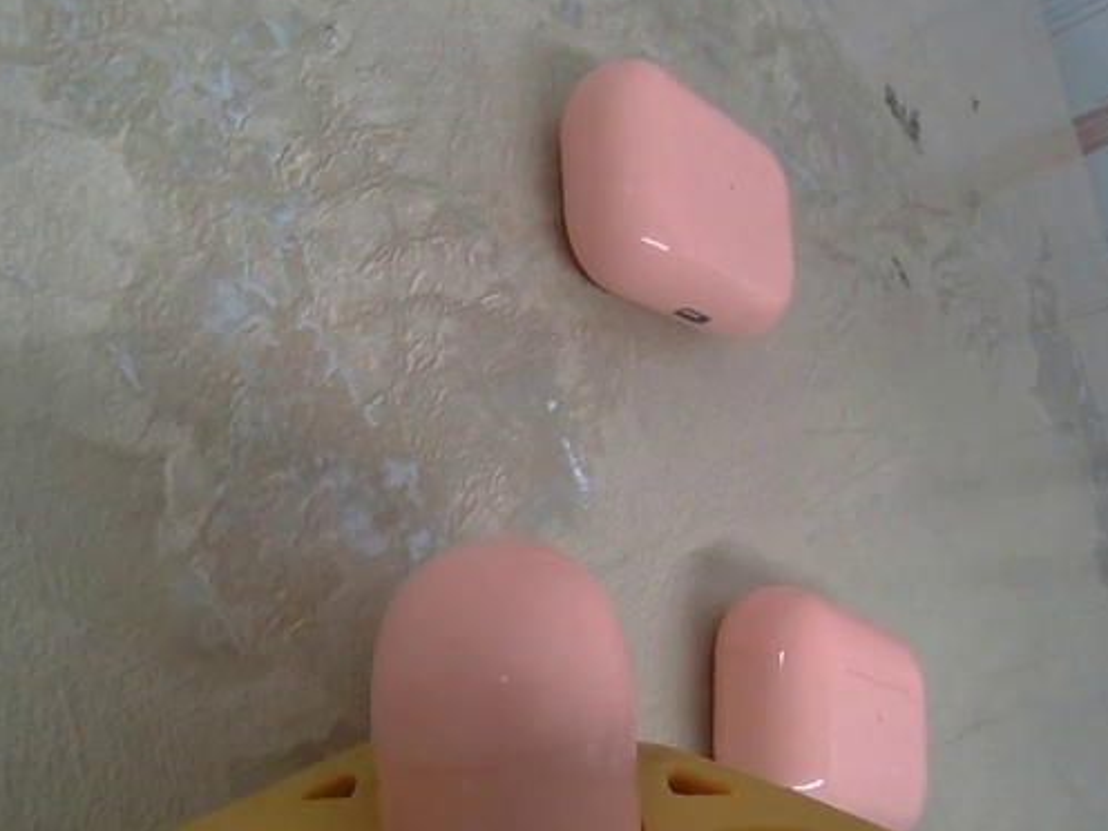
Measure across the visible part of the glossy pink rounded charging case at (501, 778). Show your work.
Actual size ≈ 2.0 cm
Edge pixels: (378, 784), (635, 773)
Apparent size = √((635 - 378)² + (784 - 773)²) = 257 px
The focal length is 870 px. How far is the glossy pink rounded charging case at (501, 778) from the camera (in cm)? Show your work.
Distance = focal length × actual size / apparent size = 870 × 2.0 / 257 = 6.8 cm
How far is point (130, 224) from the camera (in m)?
0.104
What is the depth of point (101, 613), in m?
0.093
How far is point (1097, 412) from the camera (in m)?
0.433
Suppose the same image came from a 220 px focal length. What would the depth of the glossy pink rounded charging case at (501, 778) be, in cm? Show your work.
Distance = focal length × actual size / apparent size = 220 × 2.0 / 257 = 1.7 cm
